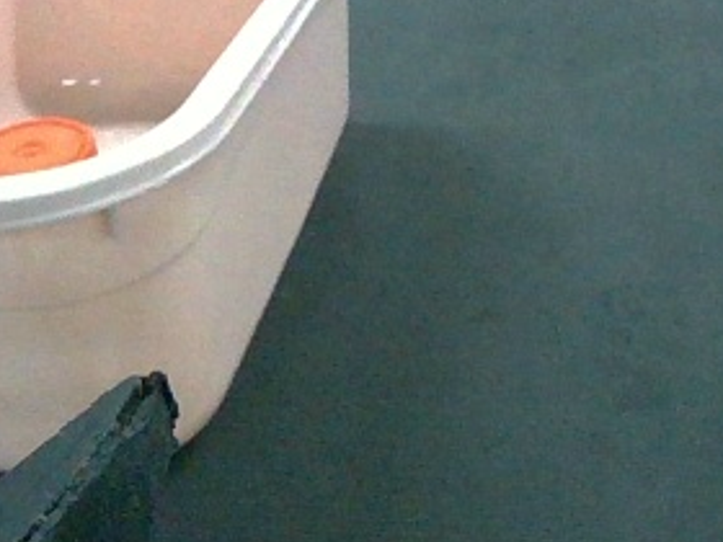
the surface at <417, 107> depth from viewpoint (millimetres) = 620
shallower of the surface at <91, 246> and the surface at <587, 292> = surface at <91, 246>
sensor-to-surface at <52, 184> distance (millimetres) = 270
